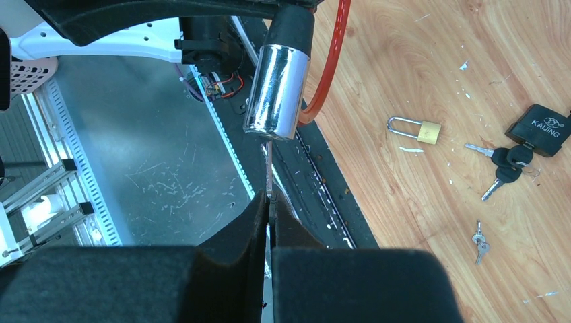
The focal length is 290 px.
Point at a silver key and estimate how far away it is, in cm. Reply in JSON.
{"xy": [479, 239], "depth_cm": 41.1}
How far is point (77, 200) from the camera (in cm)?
67.4
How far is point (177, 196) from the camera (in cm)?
57.9
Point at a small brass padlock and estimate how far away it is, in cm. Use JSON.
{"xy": [429, 131], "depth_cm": 41.6}
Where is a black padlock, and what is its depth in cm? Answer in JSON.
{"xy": [540, 131], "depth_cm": 36.2}
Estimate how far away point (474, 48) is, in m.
0.41
